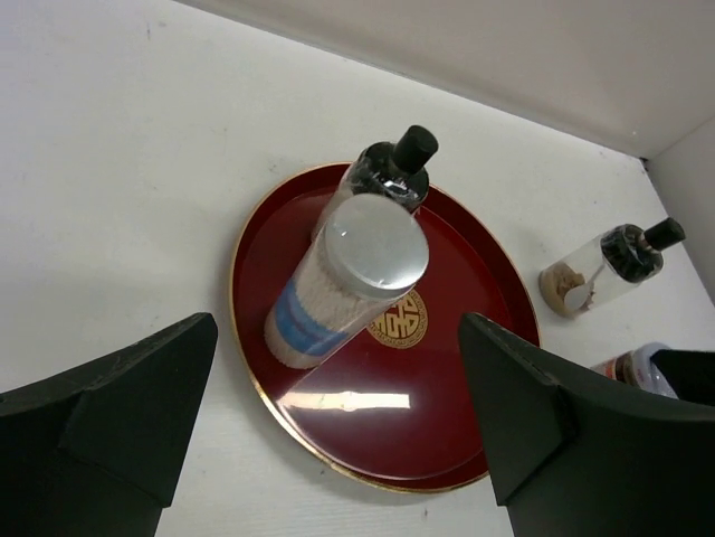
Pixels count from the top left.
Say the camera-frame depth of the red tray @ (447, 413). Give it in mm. roughly 370 mm
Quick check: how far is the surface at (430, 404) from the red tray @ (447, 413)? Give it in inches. roughly 0.7 in
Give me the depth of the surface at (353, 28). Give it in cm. roughly 55.4 cm
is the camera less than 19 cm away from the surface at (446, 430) no
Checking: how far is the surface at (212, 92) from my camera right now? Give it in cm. roughly 43.4 cm
